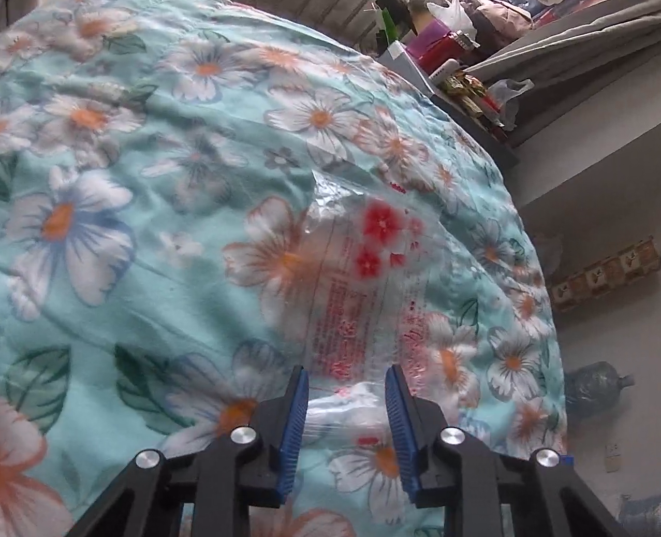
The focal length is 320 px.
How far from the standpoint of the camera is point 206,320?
111 mm

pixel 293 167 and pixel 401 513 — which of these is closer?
pixel 401 513

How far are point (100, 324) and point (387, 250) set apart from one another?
0.144 metres

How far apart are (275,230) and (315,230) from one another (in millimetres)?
21

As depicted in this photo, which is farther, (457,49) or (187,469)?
(457,49)

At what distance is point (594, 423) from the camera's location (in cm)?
108.2

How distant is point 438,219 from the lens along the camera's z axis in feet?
0.717

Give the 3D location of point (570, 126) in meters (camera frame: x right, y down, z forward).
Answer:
(0.980, -0.629, 0.949)

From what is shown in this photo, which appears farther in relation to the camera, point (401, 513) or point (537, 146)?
point (537, 146)

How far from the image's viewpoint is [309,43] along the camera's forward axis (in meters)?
0.229

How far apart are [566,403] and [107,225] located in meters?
1.667

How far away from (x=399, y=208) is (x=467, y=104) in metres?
0.888

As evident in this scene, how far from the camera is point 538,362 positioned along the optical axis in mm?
223

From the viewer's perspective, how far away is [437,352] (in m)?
0.171

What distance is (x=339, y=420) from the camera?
0.121m

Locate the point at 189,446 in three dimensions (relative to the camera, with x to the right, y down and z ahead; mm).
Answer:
(-48, 58, 87)

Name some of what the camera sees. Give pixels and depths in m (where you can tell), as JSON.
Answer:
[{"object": "bed", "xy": [83, 185], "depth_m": 0.100}, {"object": "clear plastic wrapper", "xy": [363, 283]}]

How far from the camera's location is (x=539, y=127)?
1.076m
